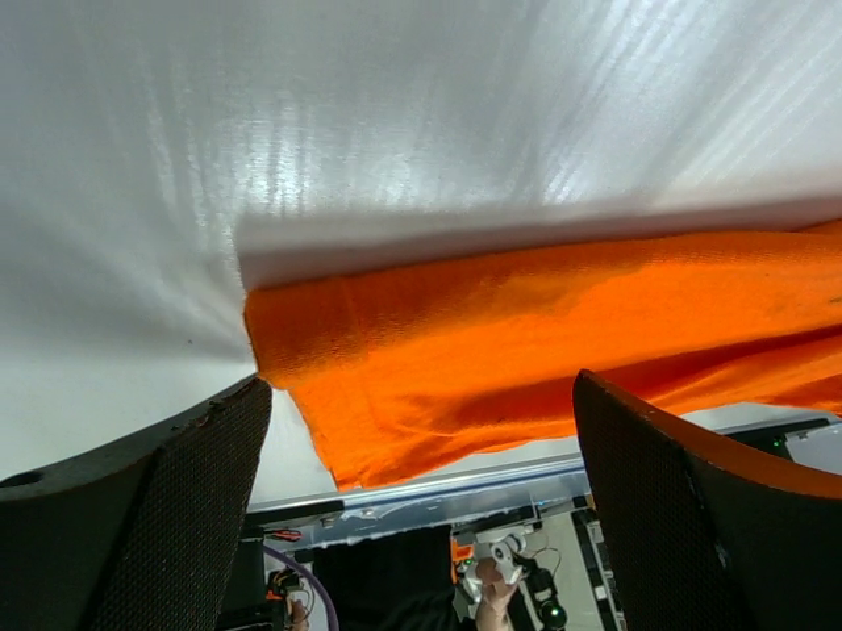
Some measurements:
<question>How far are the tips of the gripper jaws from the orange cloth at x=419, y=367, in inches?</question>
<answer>About 0.8 in.</answer>
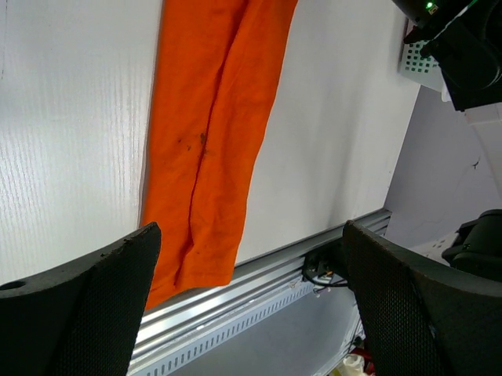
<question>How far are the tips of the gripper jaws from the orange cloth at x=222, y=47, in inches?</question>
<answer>About 9.5 in.</answer>
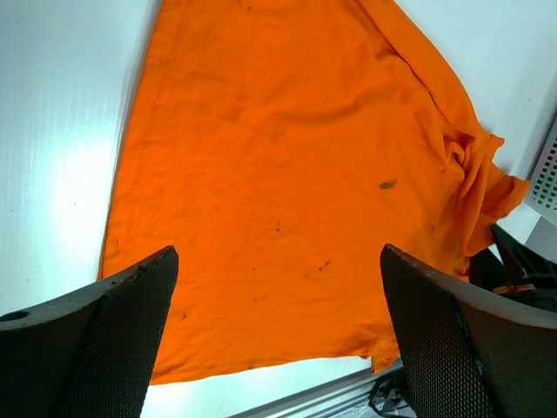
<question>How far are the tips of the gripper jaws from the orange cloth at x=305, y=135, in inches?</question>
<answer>About 6.1 in.</answer>
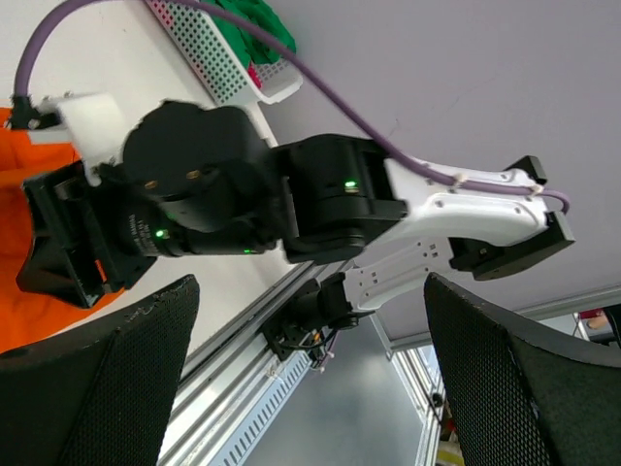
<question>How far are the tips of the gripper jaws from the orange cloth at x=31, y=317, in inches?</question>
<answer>About 12.8 in.</answer>
